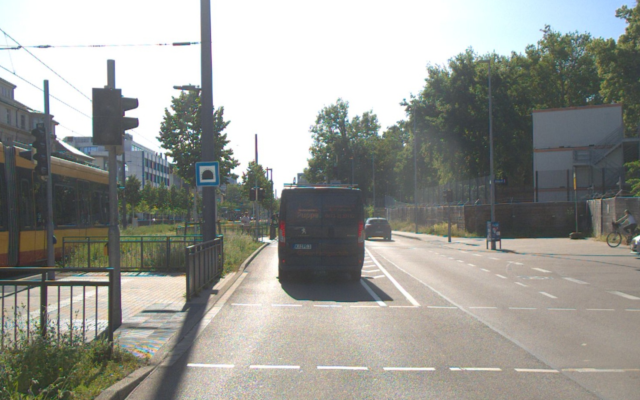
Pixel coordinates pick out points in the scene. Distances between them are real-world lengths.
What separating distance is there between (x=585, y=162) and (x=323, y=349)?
1757 inches

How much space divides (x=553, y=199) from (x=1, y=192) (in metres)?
43.0

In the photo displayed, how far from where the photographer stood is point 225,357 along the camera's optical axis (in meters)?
7.75

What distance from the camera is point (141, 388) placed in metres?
6.10

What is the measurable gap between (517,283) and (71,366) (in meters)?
12.6

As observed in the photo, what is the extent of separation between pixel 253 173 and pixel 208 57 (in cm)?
3917

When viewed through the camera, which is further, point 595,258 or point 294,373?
point 595,258

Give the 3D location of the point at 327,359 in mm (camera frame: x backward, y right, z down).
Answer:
(-7727, 84, 1683)

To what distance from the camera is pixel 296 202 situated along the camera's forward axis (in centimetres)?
1582

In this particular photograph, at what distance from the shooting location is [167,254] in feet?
64.0

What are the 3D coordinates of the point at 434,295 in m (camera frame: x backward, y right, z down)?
(-14.06, 2.30, 1.83)

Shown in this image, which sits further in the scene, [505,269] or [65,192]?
[65,192]

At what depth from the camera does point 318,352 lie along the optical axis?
8229 millimetres

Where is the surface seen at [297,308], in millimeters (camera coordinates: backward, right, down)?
(-12088, -395, 1784)

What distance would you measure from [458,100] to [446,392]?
209ft

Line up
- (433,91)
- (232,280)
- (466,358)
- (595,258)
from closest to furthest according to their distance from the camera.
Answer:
(466,358) → (232,280) → (595,258) → (433,91)

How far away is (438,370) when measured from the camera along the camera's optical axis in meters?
7.19

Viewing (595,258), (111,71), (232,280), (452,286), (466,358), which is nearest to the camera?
(466,358)

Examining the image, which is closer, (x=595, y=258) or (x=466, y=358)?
(x=466, y=358)

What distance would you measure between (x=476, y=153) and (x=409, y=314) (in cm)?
5653

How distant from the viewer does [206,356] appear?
308 inches

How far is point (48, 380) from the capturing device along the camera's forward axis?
5.58m

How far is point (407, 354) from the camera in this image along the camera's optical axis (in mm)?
8110
